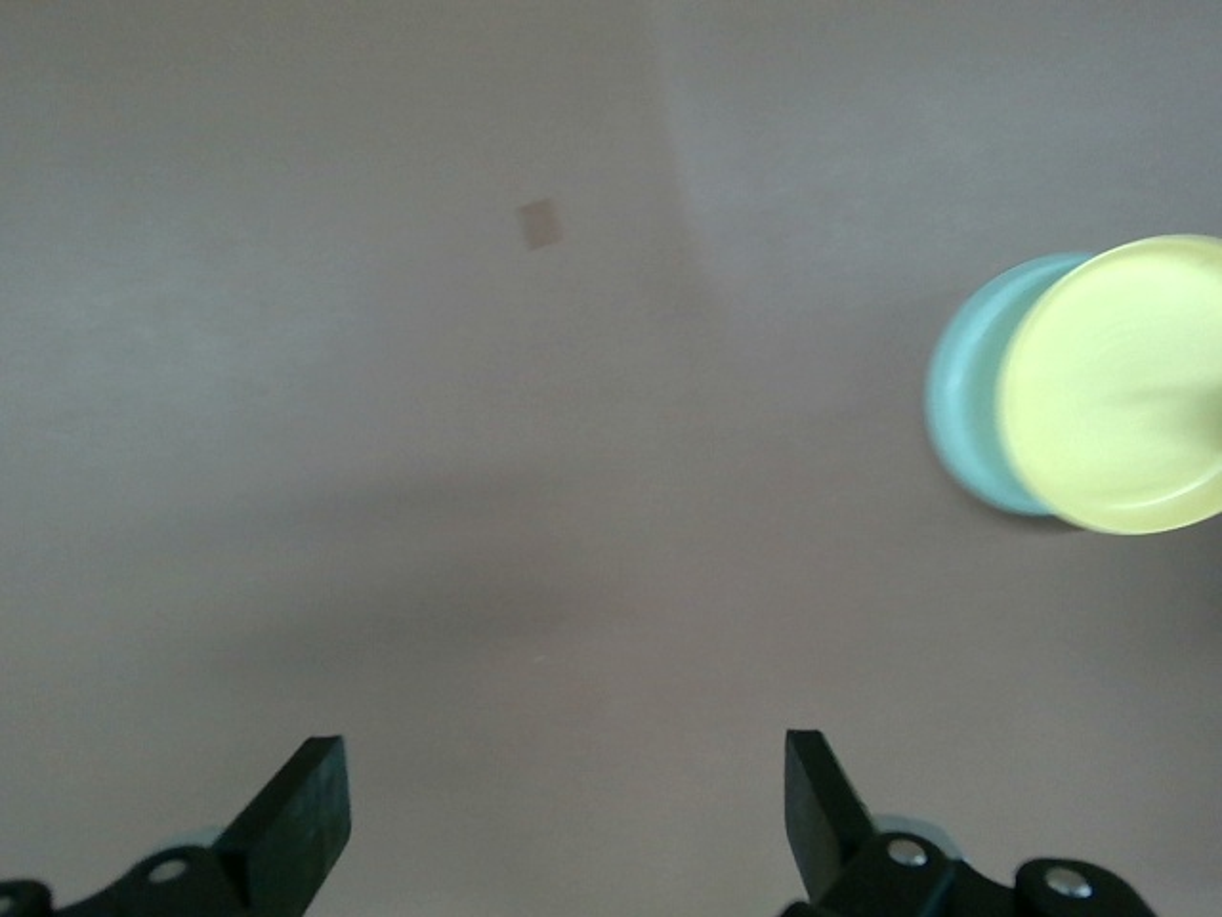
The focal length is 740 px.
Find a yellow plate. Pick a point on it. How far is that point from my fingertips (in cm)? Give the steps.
Where the fingertips would meet: pixel (570, 746), depth ≈ 16.4 cm
Yellow plate: pixel (1110, 390), depth ≈ 42.2 cm
Ahead = object depth − fingertip depth = 42.2 − 16.4 = 25.8 cm
Right of the fingertips ≈ 29.4 cm
Down from the fingertips ≈ -10.6 cm
Total distance = √(ahead² + right² + down²) = √(25.8² + 29.4² + (-10.6)²) = 40.5 cm
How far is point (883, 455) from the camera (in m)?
0.52
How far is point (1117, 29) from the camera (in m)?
0.47
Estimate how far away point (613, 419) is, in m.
0.53
